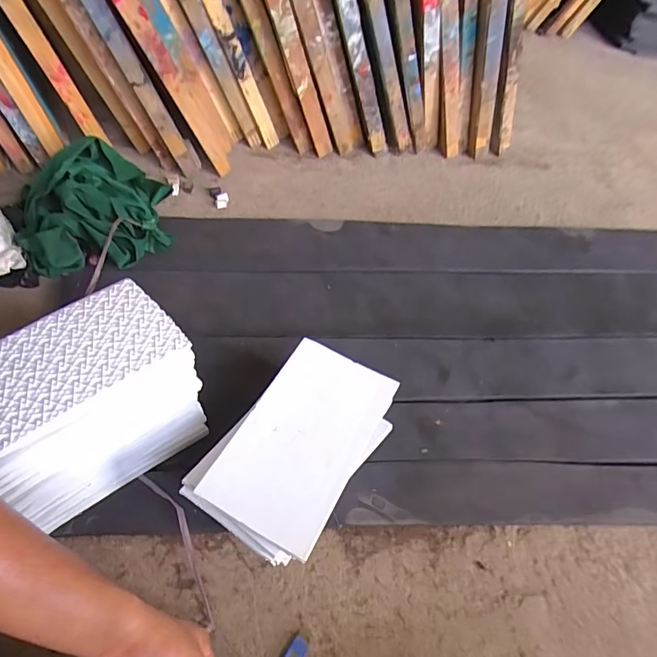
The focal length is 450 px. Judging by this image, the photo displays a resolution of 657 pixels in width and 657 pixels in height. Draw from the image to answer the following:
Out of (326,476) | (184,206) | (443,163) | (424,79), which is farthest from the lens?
(443,163)

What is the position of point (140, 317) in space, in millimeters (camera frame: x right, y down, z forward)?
(-234, -13, 537)

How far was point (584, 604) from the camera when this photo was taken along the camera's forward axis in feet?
2.183

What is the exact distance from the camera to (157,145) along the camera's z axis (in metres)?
1.019

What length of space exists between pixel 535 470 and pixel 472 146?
0.885m

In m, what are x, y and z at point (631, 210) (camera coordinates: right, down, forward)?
(0.756, -0.286, 1.318)

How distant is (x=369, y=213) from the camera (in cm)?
110.1

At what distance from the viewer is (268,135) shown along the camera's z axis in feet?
3.924

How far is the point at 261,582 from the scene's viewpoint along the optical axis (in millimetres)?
592

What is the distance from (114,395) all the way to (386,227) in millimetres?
769

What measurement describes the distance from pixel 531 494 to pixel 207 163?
3.050 feet

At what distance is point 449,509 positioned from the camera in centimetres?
70.8

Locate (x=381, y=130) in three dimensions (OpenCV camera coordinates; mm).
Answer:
(117, -480, 1214)

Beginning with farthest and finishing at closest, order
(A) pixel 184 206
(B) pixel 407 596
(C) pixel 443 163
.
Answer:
(C) pixel 443 163
(A) pixel 184 206
(B) pixel 407 596

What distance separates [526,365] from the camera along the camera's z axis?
91.4 cm

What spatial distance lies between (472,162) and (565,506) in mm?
926

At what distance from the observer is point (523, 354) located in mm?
927

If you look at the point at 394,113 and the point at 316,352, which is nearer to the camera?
the point at 316,352

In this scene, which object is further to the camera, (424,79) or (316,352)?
(424,79)

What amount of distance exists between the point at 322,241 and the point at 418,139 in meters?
0.457

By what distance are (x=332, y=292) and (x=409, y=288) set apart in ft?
0.523

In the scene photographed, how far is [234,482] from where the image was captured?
527 mm

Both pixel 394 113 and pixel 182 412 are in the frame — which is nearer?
pixel 182 412
